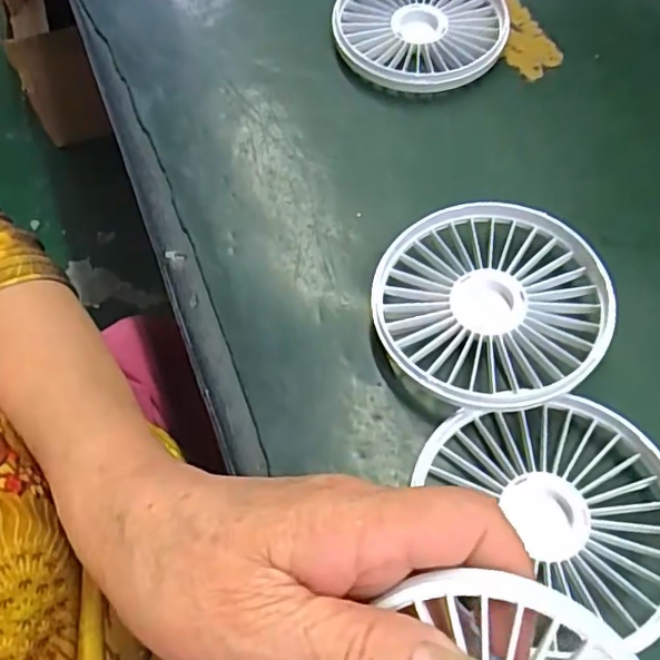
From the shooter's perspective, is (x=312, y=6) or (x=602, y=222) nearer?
(x=602, y=222)

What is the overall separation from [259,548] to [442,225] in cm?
16.2

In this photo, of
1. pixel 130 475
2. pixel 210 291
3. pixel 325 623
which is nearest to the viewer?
pixel 325 623

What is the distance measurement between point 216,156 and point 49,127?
3.344ft

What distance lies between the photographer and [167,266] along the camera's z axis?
28.2 centimetres

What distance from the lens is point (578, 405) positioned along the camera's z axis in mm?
236

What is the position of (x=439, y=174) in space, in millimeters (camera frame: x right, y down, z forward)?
(50, -72, 288)

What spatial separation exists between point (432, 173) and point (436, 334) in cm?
8.6

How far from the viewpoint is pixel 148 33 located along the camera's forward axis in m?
0.33

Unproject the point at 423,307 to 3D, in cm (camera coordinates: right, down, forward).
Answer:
(3.7, -0.9, 25.3)

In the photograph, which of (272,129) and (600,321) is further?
(272,129)

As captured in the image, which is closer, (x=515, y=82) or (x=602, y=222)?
(x=602, y=222)

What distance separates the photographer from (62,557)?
0.21 meters

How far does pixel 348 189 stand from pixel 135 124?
0.12m

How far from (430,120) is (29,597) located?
26.0 cm

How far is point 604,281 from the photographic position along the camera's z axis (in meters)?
0.24

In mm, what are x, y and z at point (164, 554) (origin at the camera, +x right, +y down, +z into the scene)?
(-45, 60, 169)

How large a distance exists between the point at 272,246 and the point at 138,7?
0.570 feet

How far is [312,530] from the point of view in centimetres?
16.5

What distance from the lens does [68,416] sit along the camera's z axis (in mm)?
213

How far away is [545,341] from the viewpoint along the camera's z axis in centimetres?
24.3

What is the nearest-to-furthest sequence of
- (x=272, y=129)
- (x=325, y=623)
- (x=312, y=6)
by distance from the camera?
(x=325, y=623) → (x=272, y=129) → (x=312, y=6)

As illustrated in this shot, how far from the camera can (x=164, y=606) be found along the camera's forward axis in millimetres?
163
